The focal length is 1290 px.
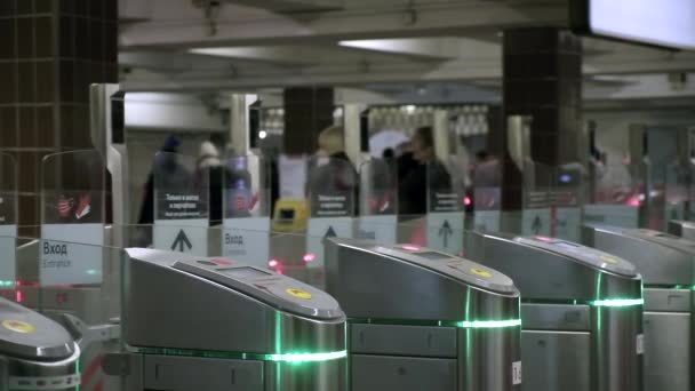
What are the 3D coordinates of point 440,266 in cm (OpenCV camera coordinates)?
(33, 25, 456)

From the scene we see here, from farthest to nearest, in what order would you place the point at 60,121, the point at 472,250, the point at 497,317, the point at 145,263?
the point at 60,121 → the point at 472,250 → the point at 497,317 → the point at 145,263

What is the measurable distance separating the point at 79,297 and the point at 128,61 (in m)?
14.2

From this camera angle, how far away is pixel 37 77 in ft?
27.0

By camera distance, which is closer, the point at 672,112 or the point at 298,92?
the point at 298,92

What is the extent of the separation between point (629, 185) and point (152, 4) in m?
5.12

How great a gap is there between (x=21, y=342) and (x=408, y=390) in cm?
200

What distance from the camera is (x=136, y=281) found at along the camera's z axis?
3781 millimetres

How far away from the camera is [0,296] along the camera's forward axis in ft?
11.0

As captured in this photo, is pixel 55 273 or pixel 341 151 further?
pixel 341 151

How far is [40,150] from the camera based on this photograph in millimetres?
8203

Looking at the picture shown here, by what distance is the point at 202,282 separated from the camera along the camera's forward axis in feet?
12.1

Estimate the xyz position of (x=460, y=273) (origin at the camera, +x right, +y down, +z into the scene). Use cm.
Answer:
(40, 28, 453)

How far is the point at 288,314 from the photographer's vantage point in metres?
3.62

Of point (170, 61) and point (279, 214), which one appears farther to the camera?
point (170, 61)

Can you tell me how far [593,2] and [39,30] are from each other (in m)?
4.01

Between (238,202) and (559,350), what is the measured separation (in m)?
1.83

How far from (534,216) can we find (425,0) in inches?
203

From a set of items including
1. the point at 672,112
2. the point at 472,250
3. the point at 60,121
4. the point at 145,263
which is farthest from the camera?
the point at 672,112

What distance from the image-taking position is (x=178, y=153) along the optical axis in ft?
19.4

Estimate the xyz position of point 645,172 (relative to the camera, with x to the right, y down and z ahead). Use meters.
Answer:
(3.00, -0.24, 12.95)

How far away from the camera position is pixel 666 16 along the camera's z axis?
6.33 meters

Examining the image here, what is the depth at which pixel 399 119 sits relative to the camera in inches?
1016
